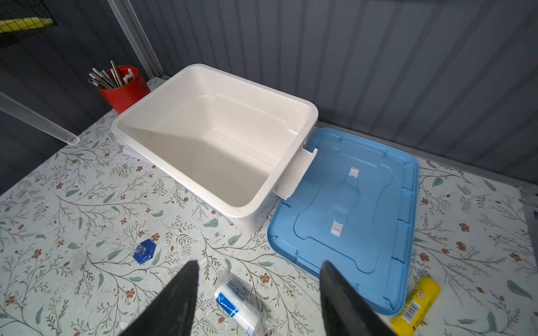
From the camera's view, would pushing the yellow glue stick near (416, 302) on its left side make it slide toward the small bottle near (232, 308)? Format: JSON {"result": "no"}
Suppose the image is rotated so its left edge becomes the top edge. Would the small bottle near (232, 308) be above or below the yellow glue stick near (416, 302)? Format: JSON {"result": "above"}
